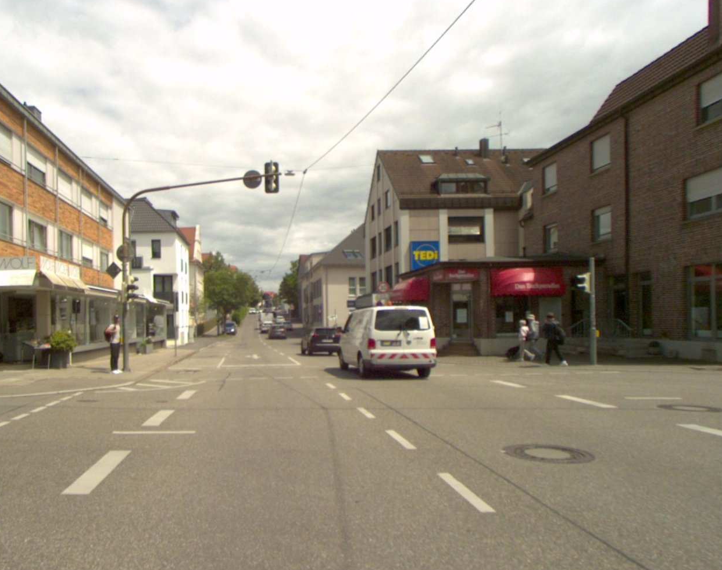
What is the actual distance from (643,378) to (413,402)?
821cm

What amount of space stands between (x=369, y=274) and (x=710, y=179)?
3232cm

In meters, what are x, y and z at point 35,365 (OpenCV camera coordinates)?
(-10.64, 2.60, 15.40)

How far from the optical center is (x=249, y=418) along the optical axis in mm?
8451

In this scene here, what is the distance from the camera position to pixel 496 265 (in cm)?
2356

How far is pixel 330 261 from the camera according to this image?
58.7 m

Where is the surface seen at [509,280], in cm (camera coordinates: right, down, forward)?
(564, -10, 2315)

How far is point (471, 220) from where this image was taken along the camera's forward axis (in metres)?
43.2

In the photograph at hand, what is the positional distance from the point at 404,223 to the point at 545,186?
11.6 metres

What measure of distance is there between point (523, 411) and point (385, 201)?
1412 inches

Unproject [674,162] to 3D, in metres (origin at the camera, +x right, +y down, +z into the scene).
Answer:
(10.31, -4.06, 21.07)

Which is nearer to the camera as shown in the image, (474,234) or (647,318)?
(647,318)

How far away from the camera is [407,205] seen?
1542 inches

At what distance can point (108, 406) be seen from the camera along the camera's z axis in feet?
30.8

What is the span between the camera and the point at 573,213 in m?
26.9

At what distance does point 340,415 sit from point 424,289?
16639mm

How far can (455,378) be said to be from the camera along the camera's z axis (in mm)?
15442

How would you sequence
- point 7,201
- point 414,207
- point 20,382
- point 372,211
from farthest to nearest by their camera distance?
point 372,211
point 414,207
point 7,201
point 20,382

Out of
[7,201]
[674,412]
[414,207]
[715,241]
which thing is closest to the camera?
[674,412]

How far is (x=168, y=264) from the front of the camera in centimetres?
4270

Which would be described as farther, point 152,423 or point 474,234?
point 474,234

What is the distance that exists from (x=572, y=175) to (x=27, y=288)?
23.5 m

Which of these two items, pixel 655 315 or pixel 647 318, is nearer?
pixel 655 315
